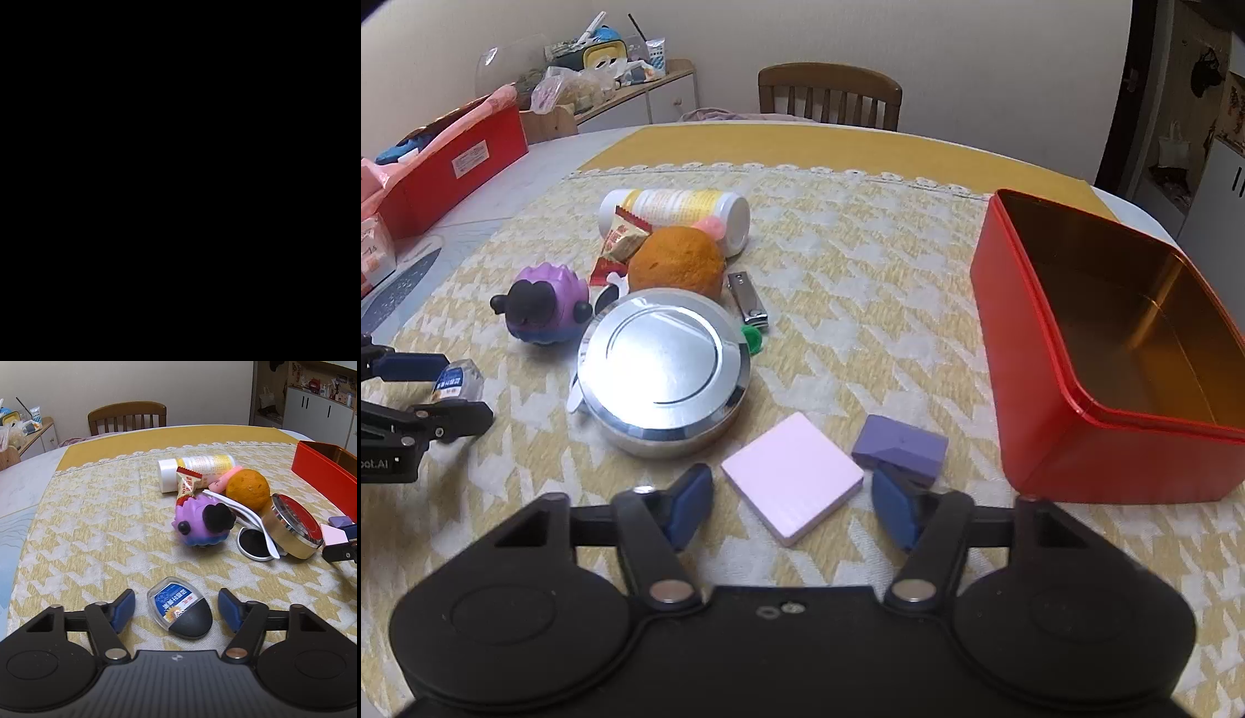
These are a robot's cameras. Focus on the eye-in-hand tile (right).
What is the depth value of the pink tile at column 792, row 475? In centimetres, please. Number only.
15.8
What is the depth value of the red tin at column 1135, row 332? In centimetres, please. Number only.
22.4
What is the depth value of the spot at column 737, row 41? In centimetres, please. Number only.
89.8
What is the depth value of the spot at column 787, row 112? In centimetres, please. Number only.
104.7
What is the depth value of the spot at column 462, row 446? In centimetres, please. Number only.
17.3
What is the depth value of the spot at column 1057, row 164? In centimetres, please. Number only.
96.1
